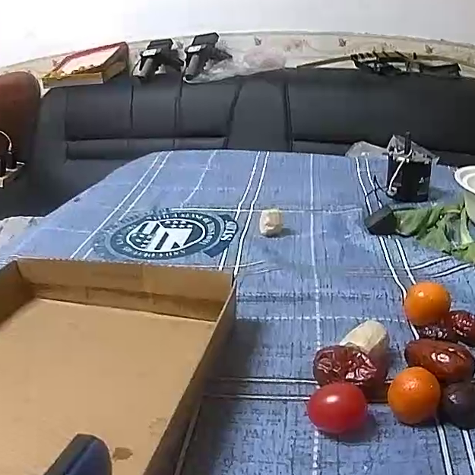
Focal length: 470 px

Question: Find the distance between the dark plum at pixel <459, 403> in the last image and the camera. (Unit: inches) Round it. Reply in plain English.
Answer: Looks like 10 inches.

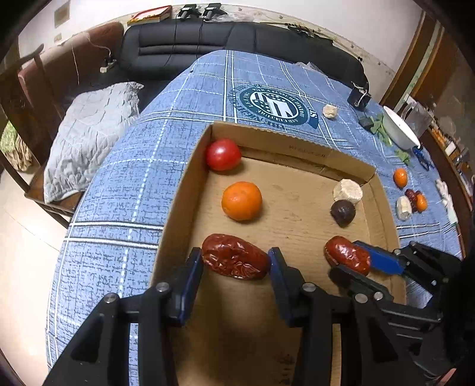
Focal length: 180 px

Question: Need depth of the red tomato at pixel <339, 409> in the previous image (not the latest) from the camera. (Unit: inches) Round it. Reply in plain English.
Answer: 9 inches from the camera.

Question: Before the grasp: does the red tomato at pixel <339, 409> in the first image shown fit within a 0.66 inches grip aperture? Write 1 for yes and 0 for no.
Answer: 0

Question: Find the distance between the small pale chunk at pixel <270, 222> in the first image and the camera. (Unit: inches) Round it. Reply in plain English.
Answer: 18 inches or so.

